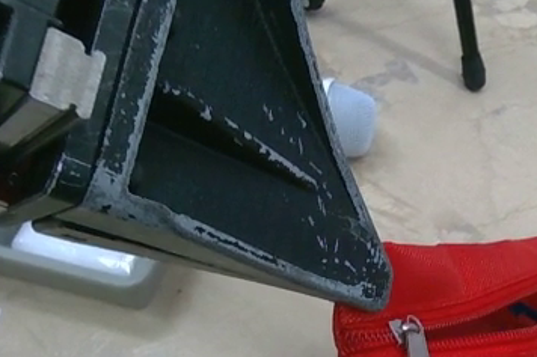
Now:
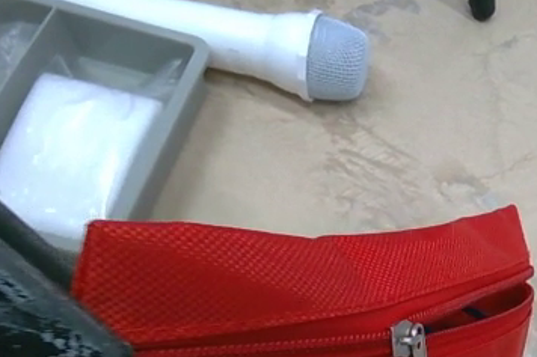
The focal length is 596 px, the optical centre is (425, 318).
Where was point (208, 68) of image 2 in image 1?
hidden
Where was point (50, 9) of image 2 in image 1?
hidden
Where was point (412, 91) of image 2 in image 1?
[413, 150]
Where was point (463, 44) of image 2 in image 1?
[458, 111]
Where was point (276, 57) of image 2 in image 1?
hidden
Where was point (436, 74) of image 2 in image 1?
[434, 136]
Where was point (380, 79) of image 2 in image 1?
[384, 139]
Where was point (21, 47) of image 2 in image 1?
hidden
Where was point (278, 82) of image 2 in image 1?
hidden
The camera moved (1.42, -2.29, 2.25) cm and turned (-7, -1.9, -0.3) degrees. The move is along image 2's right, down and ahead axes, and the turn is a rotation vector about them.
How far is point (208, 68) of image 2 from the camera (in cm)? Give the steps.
Same point in image 1: hidden, so can't triangulate
Estimated depth ≈ 36.3 cm
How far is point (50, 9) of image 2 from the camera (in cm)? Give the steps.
Same point in image 1: hidden, so can't triangulate
Estimated depth ≈ 32.2 cm
